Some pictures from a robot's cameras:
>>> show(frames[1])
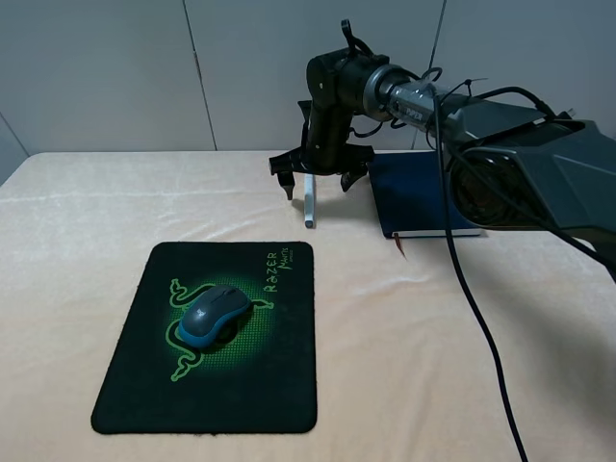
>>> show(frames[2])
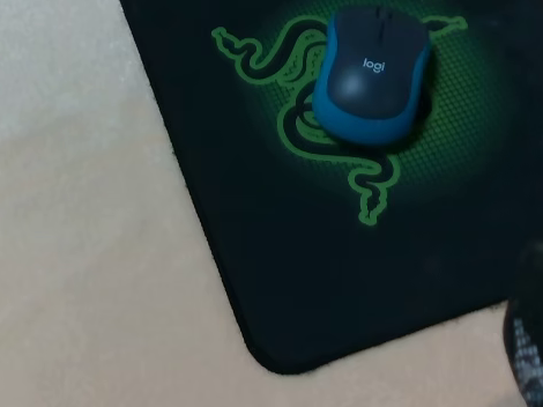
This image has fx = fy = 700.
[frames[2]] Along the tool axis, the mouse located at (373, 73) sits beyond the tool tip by 0.25 m.
